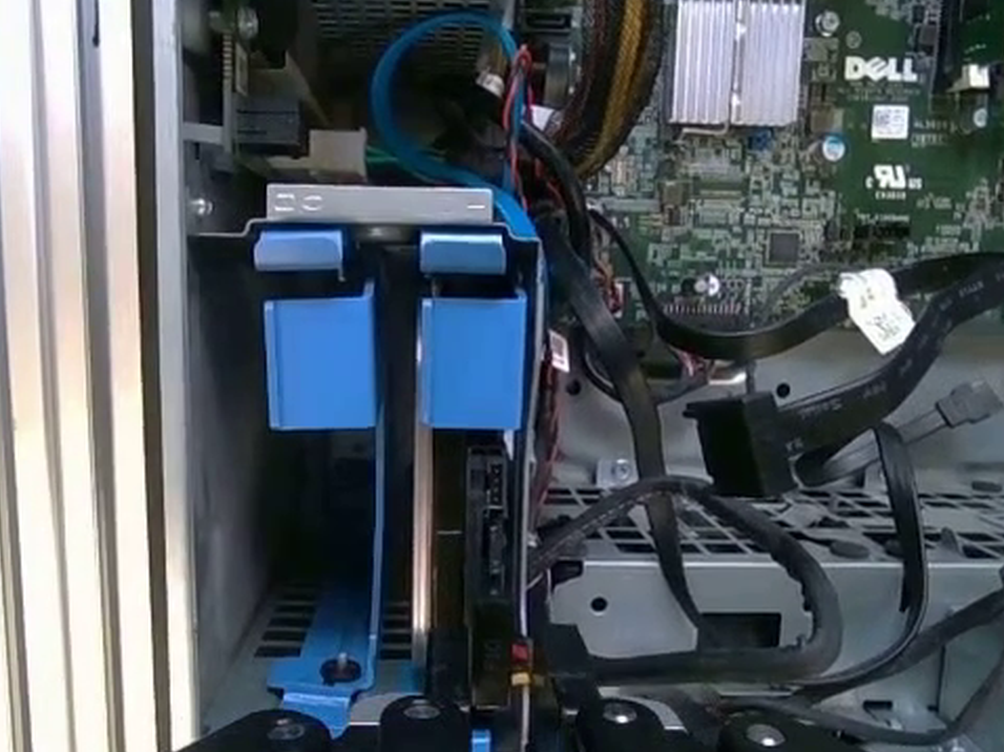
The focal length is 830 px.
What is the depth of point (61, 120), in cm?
30.8
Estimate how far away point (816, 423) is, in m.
0.119
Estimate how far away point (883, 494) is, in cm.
30.4
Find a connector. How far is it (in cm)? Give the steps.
Position in the image: (744, 454)
Edge pixels: (728, 398), (750, 496)
Size in the image = √((750 - 728)² + (496 - 398)²) = 100 px
True size ≈ 1.5 cm
Depth = focal length · true size / size in the image = 830 · 1.5 / 100 = 12.4 cm
